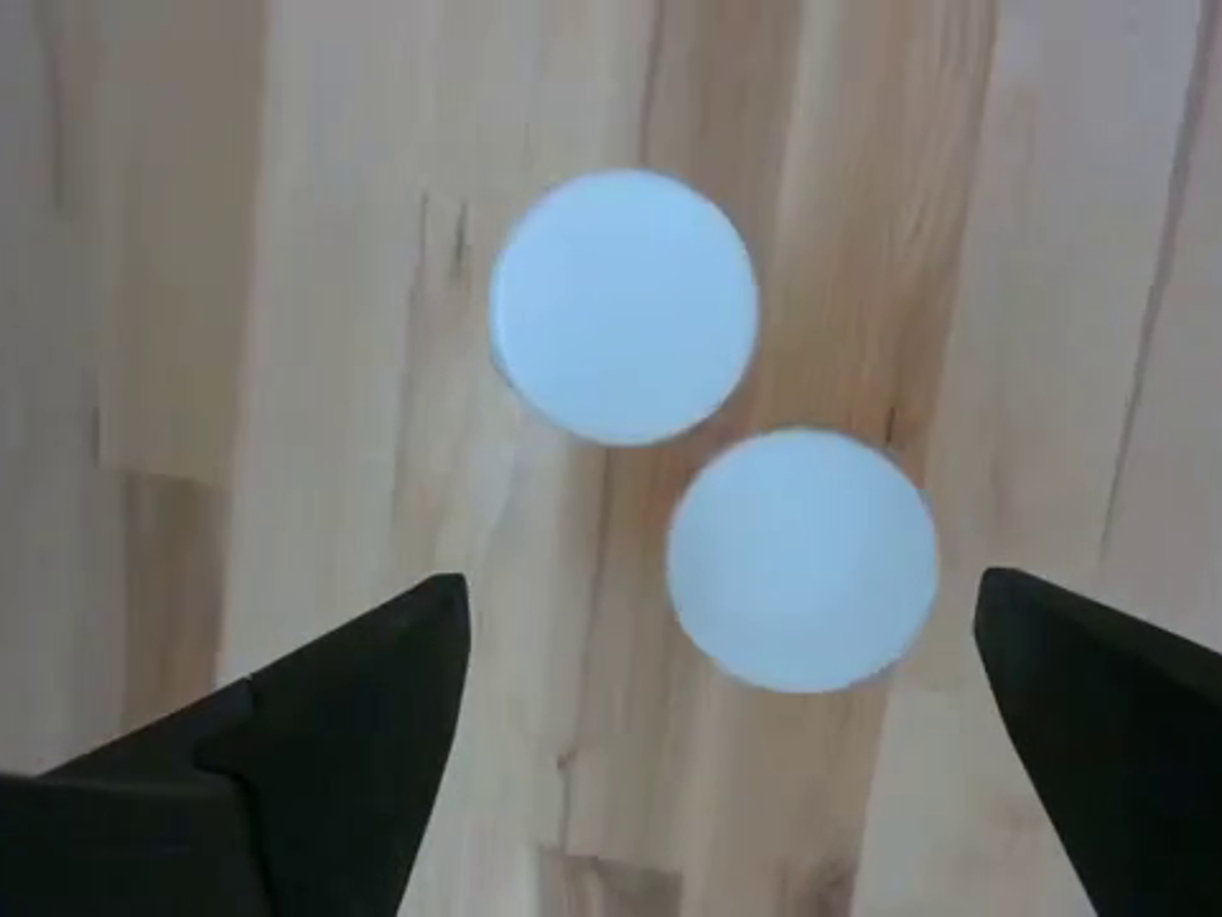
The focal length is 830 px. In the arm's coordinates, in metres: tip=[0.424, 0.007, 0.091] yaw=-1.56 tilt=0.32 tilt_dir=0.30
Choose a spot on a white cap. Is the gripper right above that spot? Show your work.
White cap: at (625, 284)
Spot straight below the gripper: (724, 575)
Gap right in the image ~ -0.015 m
Gap up in the image ~ 0.048 m
Image right, in the arm's axes = (cos(yaw), sin(yaw)) = (cos(-1.56), sin(-1.56)) = (0.011, -1.000)
Image up, in the arm's axes = (-sin(yaw), cos(yaw)) = (1.000, 0.011)
Move = gap right * image right + gap up * image up = -0.015 * (0.011, -1.000) + 0.048 * (1.000, 0.011) = (0.048, 0.016) m
Goal = tip + move = (0.424, 0.007) + (0.048, 0.016) = (0.472, 0.023) m
Distance to move = sqrt(0.048**2 + 0.016**2) = 0.051 m
Lined up (within 0.02 m)? 0.051 >= 0.02, so no
